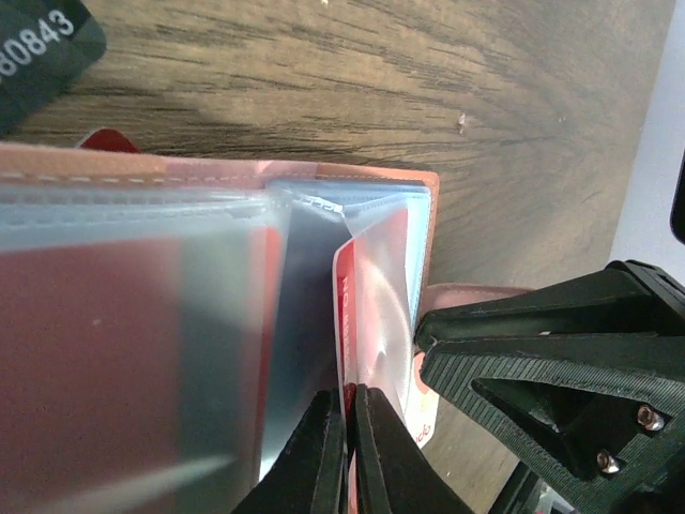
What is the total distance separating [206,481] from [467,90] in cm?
13.6

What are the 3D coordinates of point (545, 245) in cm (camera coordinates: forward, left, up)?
(27.2, -12.9, 1.0)

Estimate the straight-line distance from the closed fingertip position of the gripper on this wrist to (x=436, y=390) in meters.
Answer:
0.049

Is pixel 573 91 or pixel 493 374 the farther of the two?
pixel 573 91

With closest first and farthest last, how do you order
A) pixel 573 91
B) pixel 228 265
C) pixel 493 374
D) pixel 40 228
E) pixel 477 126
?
pixel 40 228, pixel 228 265, pixel 493 374, pixel 477 126, pixel 573 91

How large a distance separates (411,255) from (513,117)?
9.7 cm

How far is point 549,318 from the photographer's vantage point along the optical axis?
0.469 feet

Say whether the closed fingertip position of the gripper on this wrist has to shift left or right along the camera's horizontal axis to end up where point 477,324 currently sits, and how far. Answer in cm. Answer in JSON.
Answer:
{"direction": "right", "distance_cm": 4.4}

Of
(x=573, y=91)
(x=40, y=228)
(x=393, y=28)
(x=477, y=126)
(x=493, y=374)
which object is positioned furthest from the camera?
(x=573, y=91)

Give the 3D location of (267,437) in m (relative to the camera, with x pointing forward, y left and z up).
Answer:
(0.091, 0.017, -0.039)

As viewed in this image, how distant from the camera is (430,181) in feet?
0.448

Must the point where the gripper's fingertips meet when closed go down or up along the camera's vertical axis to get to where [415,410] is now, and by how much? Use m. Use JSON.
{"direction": "down", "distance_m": 0.027}

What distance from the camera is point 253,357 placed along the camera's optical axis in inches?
3.23

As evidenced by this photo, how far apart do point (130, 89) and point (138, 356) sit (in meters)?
0.040

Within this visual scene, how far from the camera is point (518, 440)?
134 mm

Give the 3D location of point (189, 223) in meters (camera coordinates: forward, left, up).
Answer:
(0.066, 0.025, 0.006)

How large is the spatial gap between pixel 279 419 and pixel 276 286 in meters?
0.032

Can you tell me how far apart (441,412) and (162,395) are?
0.522ft

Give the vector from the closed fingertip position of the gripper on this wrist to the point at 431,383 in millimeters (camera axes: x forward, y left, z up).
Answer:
(39, -27, -5)

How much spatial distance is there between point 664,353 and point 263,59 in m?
0.127

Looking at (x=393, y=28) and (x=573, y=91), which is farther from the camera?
(x=573, y=91)

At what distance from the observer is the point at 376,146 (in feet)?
0.365

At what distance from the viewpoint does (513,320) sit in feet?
0.468

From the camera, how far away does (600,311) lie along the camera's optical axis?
0.142 metres

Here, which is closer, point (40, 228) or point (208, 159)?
point (40, 228)

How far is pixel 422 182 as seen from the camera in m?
0.131

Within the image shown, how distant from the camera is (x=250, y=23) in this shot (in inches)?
2.95
